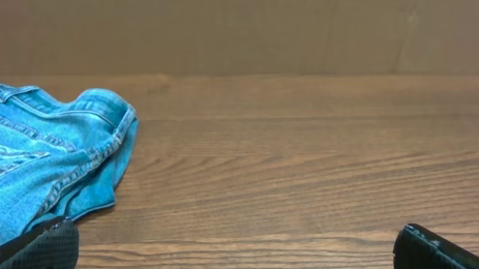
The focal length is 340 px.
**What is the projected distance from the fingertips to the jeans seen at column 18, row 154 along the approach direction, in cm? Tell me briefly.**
Approximately 18.8 centimeters.

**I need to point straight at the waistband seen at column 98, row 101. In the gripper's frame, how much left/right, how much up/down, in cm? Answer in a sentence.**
Move 15.2 centimeters left and 7.3 centimeters down.

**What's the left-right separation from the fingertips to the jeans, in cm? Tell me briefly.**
Around 20.2 centimeters left.

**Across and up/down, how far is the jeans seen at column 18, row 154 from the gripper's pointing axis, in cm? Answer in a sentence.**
Move 20.2 centimeters left and 9.2 centimeters down.

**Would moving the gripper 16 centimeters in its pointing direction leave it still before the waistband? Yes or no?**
yes

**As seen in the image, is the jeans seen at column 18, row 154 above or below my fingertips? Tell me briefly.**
The jeans seen at column 18, row 154 appears above the fingertips in the image.

